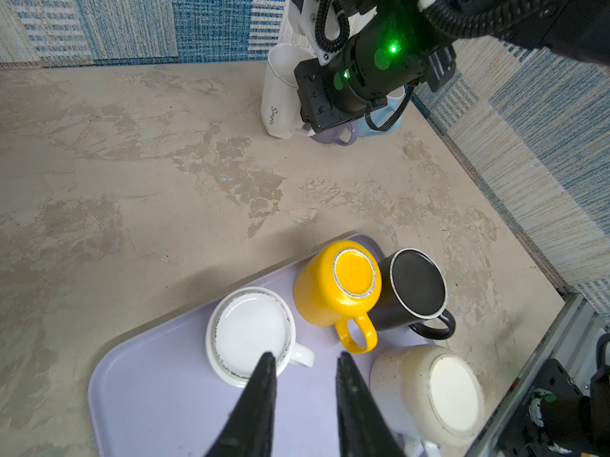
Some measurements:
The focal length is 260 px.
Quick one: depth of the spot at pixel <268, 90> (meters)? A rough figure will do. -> ~0.37m
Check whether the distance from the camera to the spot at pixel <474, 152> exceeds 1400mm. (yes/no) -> No
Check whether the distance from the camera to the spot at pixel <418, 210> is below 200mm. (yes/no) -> No
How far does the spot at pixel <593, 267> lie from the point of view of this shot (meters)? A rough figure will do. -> ~0.52m
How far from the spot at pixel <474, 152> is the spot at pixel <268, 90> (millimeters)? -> ~545mm
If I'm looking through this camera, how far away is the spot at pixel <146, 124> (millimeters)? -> ~388mm
